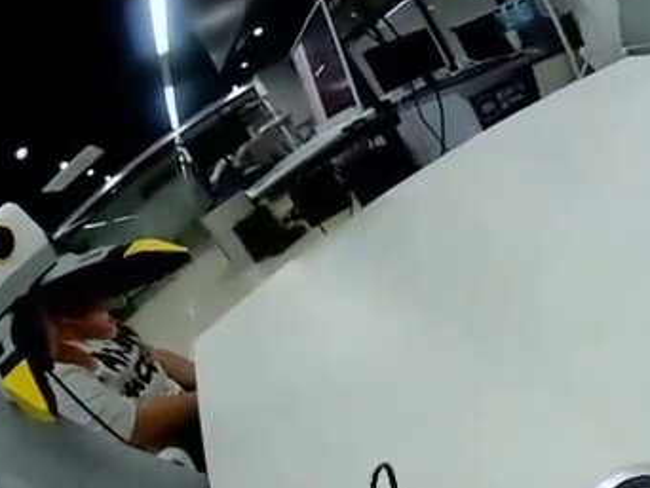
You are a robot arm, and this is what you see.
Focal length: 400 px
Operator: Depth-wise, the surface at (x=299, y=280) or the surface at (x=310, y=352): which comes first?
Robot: the surface at (x=310, y=352)
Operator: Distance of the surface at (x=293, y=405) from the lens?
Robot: 0.261 meters
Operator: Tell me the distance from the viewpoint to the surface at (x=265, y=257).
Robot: 3.911 meters
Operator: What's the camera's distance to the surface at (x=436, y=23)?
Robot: 3.655 meters
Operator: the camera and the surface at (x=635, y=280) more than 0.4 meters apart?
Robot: no
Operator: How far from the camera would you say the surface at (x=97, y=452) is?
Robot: 0.221 meters
